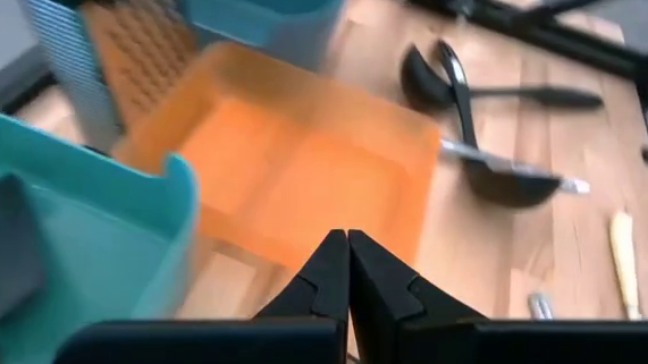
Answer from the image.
If I'm looking through this camera, how far away is the orange tub at (x=301, y=171) (meters)? Answer: About 0.393 m
If I'm looking through this camera, how far away is the point at (x=127, y=272) (meters)? Answer: About 0.297 m
If I'm looking through this camera, how far away is the point at (x=27, y=117) (meters)? Answer: About 0.368 m
If I'm looking through this camera, how far away is the point at (x=379, y=211) (meters)? Answer: About 0.384 m
If I'm looking through this camera, how far away is the point at (x=233, y=41) (meters)? Answer: About 0.377 m
If I'm looking through this camera, how far away is the point at (x=413, y=142) (meters)? Answer: About 0.399 m
